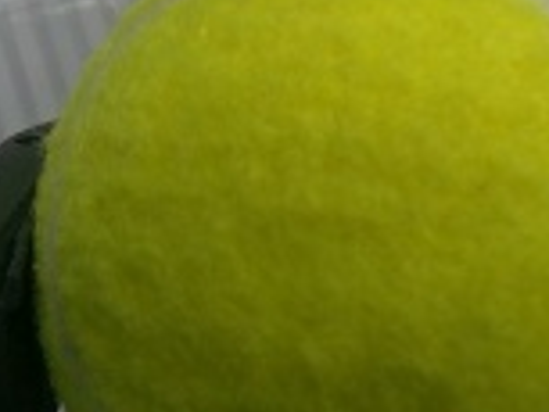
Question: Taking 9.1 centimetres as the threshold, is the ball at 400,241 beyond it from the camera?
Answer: nope

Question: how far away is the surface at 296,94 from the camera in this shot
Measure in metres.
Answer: 0.061

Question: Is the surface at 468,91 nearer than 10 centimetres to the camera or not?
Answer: yep

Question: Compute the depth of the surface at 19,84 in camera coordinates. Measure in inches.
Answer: 9.0

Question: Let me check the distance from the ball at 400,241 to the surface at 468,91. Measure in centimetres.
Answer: 1.3

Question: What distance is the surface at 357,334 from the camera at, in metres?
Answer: 0.060

